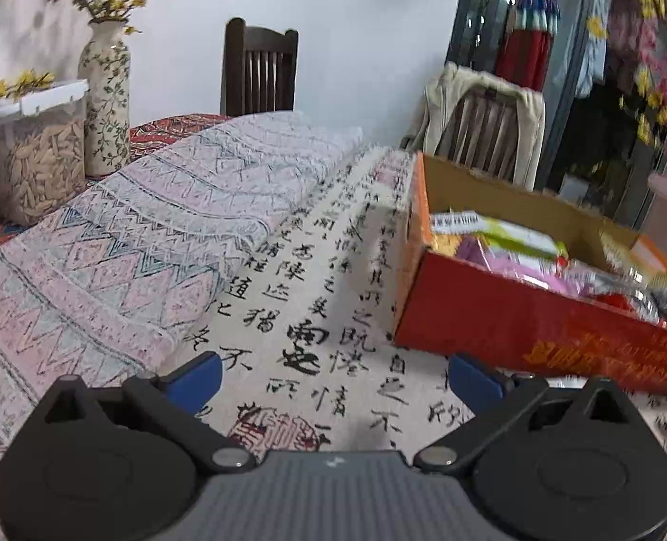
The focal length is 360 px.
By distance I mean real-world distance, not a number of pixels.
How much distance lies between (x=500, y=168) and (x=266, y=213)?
1.283 metres

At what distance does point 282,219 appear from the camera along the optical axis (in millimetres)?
313

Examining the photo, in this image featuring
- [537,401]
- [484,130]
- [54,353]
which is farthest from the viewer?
[484,130]

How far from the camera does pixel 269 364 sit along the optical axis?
193 mm

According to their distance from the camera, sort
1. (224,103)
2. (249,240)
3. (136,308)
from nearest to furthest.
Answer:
(136,308), (249,240), (224,103)

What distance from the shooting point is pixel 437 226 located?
27.9cm

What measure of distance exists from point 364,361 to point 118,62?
407 mm

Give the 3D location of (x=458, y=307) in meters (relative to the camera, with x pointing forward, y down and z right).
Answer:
(0.192, 0.021, 0.071)

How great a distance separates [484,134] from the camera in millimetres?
1256

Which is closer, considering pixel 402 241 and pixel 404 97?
pixel 402 241

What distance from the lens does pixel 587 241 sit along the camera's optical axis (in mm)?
362

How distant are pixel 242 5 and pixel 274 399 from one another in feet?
3.055

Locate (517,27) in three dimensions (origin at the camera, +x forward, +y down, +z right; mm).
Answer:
(1071, -1015, 767)

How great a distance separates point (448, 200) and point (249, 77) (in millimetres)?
726

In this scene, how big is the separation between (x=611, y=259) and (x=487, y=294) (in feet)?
0.872

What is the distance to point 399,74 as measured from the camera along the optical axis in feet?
5.478

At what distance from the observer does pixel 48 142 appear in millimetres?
239

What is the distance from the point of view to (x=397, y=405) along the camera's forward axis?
0.183 metres

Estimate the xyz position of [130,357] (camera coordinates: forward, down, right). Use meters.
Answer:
(0.160, 0.046, -0.106)

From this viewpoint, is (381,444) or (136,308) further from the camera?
(136,308)

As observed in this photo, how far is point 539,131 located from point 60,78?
4.870 ft

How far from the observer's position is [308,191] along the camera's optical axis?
375mm

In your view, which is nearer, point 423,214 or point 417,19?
point 423,214
